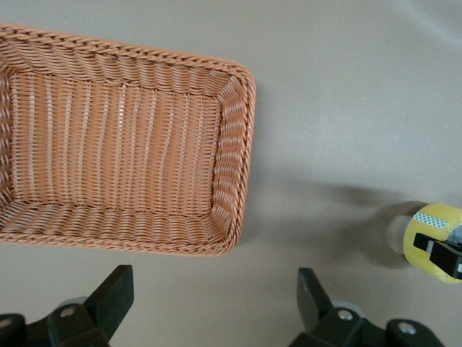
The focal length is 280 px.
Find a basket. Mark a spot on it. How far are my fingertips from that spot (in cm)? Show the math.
Where the fingertips would meet: pixel (215, 282), depth: about 16.4 cm
Basket: pixel (238, 144), depth: about 35.6 cm
Forward = object depth - fingertip depth = 35.6 - 16.4 = 19.2 cm
Right of the fingertips: about 1.7 cm
Down from the fingertips: about -10.2 cm
Distance = sqrt(forward^2 + right^2 + down^2) = sqrt(19.2^2 + 1.7^2 + (-10.2)^2) = 21.8 cm
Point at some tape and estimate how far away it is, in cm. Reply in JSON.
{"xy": [425, 241], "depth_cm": 41.3}
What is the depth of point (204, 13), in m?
0.382
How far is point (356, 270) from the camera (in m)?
0.464
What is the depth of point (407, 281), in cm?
48.1
